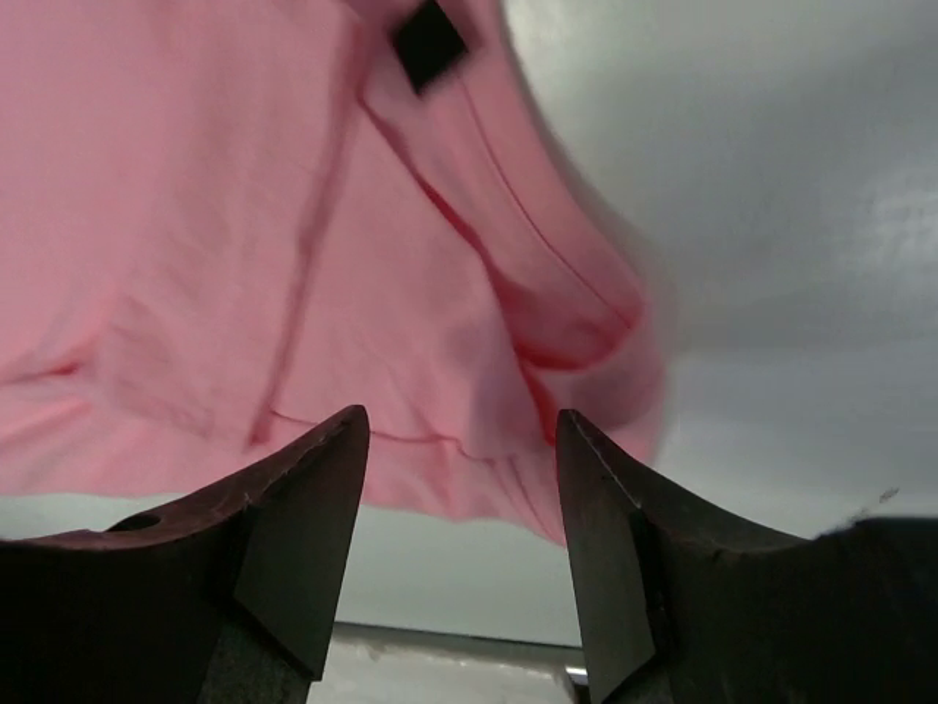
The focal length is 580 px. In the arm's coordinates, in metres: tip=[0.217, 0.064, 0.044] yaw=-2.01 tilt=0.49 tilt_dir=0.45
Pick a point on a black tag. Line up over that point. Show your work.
Black tag: pixel (431, 47)
Where the gripper would land: (494, 371)
Offset right in the picture: about -0.017 m
Offset up in the picture: about 0.084 m
Picture right, in the arm's axes = (cos(yaw), sin(yaw)) = (cos(-2.01), sin(-2.01)) = (-0.425, -0.905)
Picture up, in the arm's axes = (-sin(yaw), cos(yaw)) = (0.905, -0.425)
Move = offset right * picture right + offset up * picture up = -0.017 * (-0.425, -0.905) + 0.084 * (0.905, -0.425) = (0.083, -0.020) m
Goal = tip + move = (0.217, 0.064) + (0.083, -0.020) = (0.300, 0.044) m
Distance to move = sqrt(0.083^2 + (-0.020)^2) = 0.085 m
Lined up before the move (within 0.02 m)? 0.085 >= 0.02, so no
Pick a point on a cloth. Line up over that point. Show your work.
Cloth: pixel (258, 238)
Where the gripper would land: (494, 371)
Offset right in the picture: about -0.080 m
Offset up in the picture: about 0.029 m
Picture right, in the arm's axes = (cos(yaw), sin(yaw)) = (cos(-2.01), sin(-2.01)) = (-0.425, -0.905)
Picture up, in the arm's axes = (-sin(yaw), cos(yaw)) = (0.905, -0.425)
Move = offset right * picture right + offset up * picture up = -0.080 * (-0.425, -0.905) + 0.029 * (0.905, -0.425) = (0.060, 0.060) m
Goal = tip + move = (0.217, 0.064) + (0.060, 0.060) = (0.277, 0.124) m
Distance to move = sqrt(0.060^2 + 0.060^2) = 0.085 m
Lined up before the move (within 0.02 m)? 0.085 >= 0.02, so no
